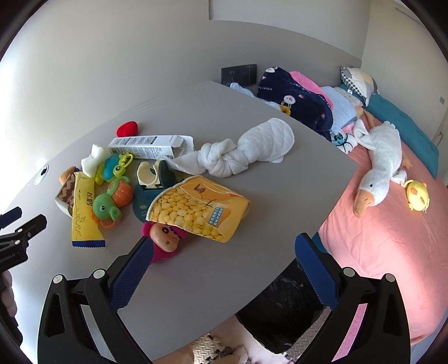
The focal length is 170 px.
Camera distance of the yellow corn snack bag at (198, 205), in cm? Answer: Estimated at 16.2 centimetres.
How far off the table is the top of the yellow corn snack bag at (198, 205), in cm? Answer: Its top is 5.5 centimetres up.
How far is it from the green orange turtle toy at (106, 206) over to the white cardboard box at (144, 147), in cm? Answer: ~10.5 centimetres
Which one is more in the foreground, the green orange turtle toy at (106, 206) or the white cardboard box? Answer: The closer one is the green orange turtle toy.
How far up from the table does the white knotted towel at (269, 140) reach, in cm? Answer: It's 4.8 centimetres tall.
